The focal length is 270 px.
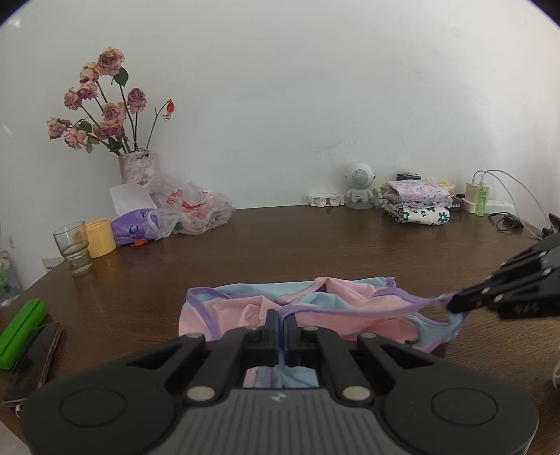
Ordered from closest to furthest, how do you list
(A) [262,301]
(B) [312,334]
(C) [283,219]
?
1. (B) [312,334]
2. (A) [262,301]
3. (C) [283,219]

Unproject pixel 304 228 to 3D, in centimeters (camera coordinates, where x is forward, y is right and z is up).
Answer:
(60.3, 5.6, -0.3)

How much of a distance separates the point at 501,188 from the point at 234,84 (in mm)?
990

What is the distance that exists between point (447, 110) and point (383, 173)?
0.324 metres

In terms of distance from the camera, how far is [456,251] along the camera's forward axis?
436 mm

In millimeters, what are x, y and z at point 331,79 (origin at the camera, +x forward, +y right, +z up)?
(691, 150, 443)

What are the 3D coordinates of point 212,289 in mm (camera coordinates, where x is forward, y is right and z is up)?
(350, -93, -84)

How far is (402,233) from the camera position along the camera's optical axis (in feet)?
1.755

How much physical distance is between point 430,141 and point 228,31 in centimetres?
72.1

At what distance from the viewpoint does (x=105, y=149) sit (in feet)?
2.619

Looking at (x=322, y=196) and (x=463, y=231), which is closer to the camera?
(x=463, y=231)

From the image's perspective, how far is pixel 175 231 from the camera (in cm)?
63.9

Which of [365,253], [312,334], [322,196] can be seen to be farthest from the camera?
[322,196]

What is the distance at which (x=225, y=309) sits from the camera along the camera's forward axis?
32.1cm

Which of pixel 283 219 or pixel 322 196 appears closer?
pixel 283 219

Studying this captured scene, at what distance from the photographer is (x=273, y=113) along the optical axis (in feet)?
2.426

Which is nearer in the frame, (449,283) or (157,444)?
(157,444)

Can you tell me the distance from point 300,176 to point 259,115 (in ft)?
0.743

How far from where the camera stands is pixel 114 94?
728mm

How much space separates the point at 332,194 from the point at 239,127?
0.344 meters

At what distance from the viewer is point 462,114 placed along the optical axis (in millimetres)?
670

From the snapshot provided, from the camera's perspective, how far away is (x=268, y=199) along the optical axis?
2.702 ft

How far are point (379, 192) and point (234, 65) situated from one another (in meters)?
0.578
